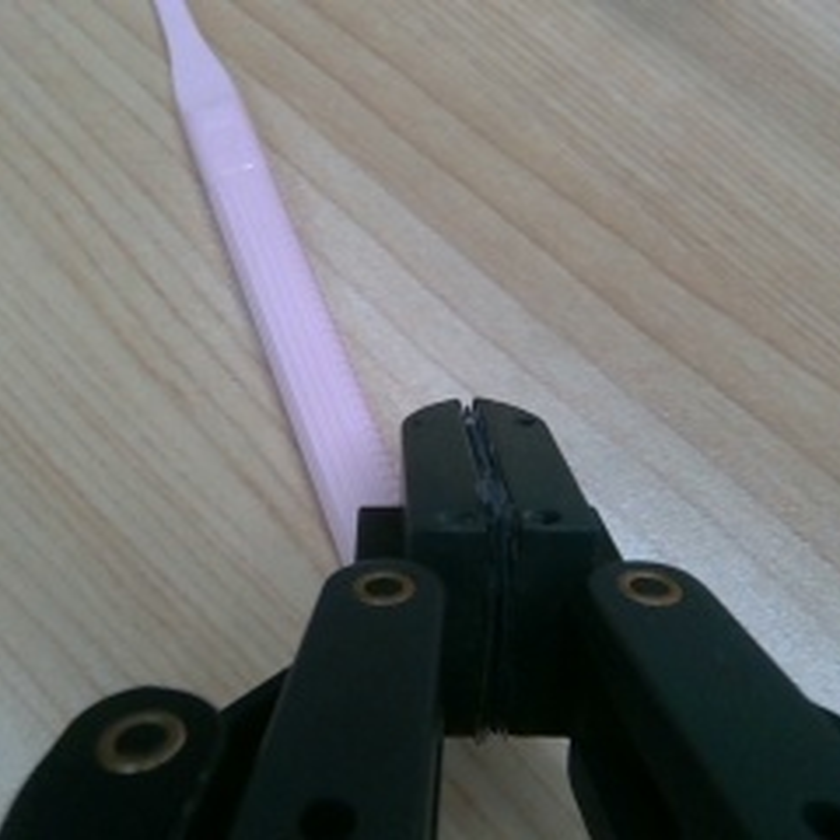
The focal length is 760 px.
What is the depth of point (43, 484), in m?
0.126
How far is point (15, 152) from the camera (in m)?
0.154
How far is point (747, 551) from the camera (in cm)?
11.3
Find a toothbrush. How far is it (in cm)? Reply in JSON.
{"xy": [264, 264], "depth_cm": 13.7}
